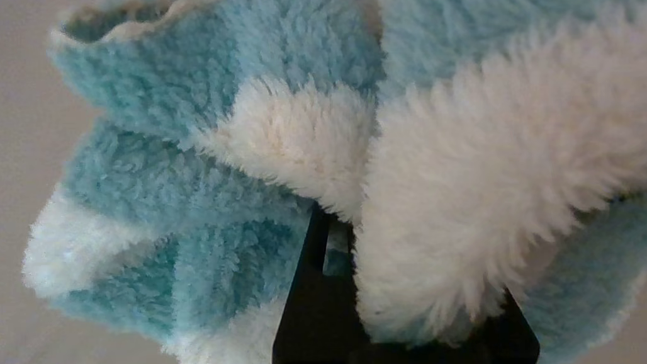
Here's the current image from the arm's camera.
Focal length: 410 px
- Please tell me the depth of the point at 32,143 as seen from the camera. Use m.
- 0.185 meters or so.
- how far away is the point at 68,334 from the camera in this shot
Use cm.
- Its depth is about 16.1 centimeters.
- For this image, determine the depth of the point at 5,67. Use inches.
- About 7.8 inches from the camera.
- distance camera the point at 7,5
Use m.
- That's 0.208 meters.
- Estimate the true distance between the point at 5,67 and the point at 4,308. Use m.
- They're about 0.111 meters apart.
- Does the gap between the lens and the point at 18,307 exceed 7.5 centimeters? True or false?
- true
